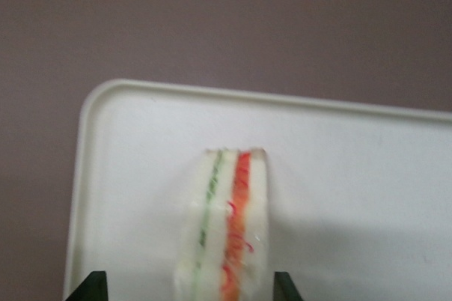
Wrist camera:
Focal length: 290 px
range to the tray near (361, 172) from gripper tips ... 151 mm
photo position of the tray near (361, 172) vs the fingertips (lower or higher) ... higher
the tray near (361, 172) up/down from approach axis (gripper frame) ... up: 50 mm
